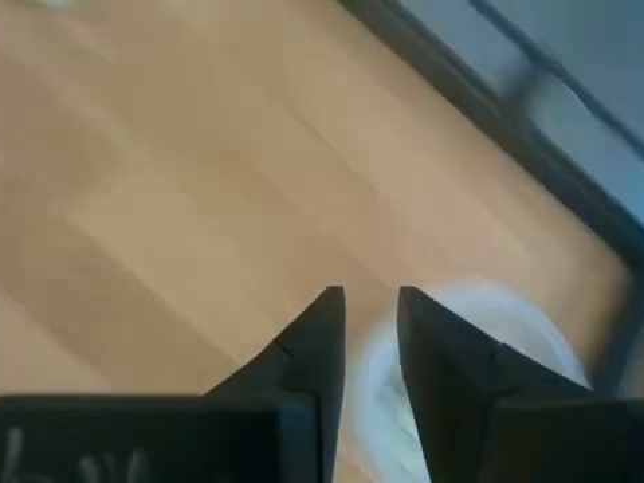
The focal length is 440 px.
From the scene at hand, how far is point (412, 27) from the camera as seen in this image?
0.315 meters

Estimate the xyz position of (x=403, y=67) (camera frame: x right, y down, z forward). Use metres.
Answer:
(0.060, -0.129, 0.323)

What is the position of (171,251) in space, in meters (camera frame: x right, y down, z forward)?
(-0.085, 0.006, 0.246)

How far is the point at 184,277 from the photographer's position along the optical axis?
0.244m

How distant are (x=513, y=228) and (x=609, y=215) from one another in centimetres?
7.9

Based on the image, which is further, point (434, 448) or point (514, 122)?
point (514, 122)

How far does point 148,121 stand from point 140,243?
0.076 meters

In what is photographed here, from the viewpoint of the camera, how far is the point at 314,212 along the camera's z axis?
27.5cm

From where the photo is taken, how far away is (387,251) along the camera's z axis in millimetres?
282

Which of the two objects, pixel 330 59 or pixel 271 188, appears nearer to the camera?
pixel 271 188

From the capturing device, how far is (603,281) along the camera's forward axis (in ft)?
1.059

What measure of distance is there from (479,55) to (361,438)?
283 millimetres

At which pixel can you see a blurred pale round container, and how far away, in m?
(509, 317), 0.293 m

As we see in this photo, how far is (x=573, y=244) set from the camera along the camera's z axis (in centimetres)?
32.4

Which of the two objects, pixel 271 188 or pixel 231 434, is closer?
pixel 231 434

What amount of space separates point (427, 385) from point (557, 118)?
0.317 metres

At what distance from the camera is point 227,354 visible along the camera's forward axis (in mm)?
240

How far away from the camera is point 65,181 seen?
0.786 feet
